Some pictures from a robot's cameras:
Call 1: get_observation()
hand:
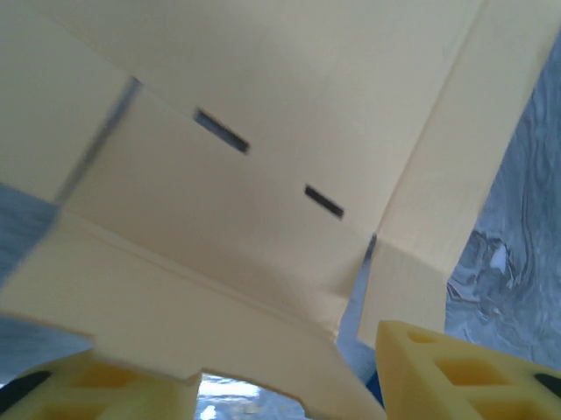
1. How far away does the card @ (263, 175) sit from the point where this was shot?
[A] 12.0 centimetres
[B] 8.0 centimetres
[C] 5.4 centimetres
A
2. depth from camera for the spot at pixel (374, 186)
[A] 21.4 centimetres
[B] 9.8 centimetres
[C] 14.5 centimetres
C
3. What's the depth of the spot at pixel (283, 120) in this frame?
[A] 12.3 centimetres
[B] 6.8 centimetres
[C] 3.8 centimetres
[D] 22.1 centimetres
A
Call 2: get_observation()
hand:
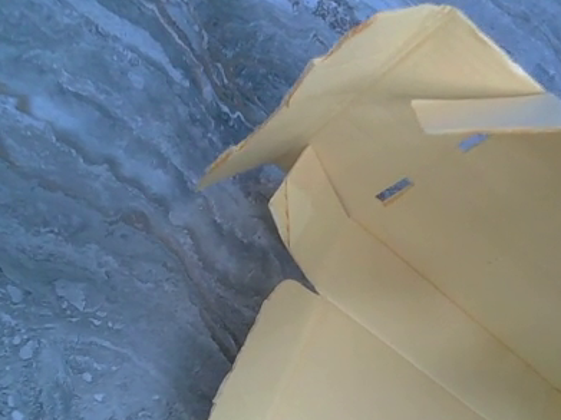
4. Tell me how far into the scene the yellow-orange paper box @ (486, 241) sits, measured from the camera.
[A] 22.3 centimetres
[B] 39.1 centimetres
A
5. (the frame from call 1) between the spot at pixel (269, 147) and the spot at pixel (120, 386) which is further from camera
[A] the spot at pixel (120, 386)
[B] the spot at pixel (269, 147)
B
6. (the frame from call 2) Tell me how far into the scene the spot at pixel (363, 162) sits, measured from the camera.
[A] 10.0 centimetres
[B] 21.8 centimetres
B
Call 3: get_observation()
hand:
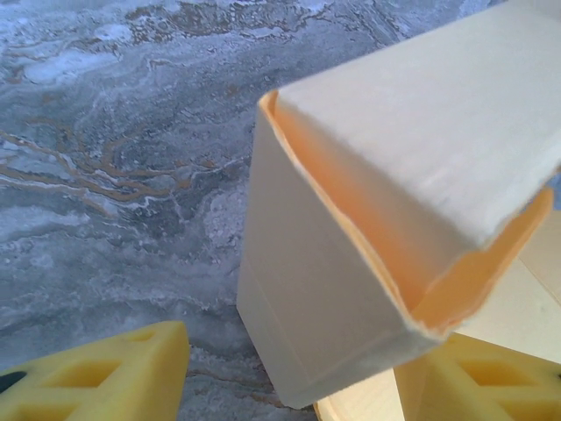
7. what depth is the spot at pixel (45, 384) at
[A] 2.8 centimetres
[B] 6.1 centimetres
B
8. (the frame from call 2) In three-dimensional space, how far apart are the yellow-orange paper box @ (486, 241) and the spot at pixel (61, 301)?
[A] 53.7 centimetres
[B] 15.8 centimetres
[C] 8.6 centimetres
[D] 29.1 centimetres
B
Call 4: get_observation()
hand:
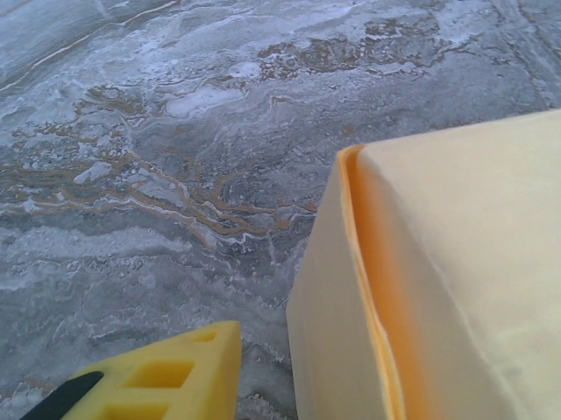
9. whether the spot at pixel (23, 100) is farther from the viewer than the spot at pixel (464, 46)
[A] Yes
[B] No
B
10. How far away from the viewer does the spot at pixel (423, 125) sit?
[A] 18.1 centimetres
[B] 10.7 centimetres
A
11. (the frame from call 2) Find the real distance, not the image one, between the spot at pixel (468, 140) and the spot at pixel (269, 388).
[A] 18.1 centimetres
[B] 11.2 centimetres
B
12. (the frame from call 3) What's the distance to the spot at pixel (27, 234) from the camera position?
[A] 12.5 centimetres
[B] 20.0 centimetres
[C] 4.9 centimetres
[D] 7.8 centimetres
A
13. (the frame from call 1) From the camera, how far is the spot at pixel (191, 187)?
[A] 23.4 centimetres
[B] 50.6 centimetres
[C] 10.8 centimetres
C
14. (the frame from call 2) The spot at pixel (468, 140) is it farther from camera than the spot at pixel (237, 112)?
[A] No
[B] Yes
A
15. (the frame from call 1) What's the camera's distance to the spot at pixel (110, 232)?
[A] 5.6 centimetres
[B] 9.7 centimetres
B
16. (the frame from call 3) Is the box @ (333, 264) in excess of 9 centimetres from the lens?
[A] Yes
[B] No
B
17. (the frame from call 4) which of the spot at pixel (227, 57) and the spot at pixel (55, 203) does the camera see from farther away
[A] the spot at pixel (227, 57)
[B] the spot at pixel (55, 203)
A
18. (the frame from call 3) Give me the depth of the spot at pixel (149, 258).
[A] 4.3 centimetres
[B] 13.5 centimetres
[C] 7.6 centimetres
B
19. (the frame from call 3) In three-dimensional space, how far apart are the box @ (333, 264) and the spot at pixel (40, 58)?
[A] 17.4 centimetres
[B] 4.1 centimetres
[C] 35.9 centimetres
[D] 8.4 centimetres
A
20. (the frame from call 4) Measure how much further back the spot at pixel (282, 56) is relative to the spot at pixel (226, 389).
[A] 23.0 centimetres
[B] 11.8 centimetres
B
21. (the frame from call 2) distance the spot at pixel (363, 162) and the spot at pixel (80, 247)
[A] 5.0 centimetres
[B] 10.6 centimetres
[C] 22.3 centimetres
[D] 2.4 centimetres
B
